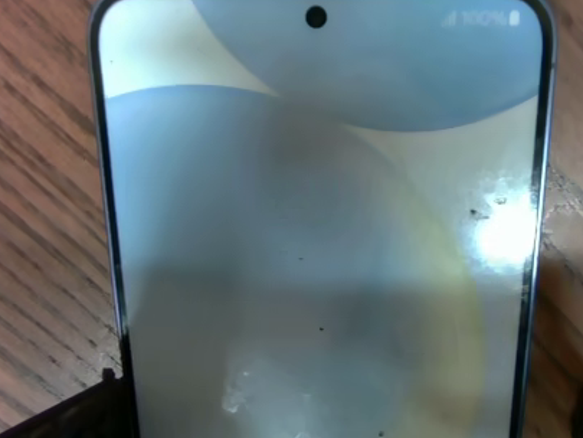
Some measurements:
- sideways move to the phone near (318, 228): 0.7 centimeters left
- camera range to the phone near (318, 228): 8.3 centimeters
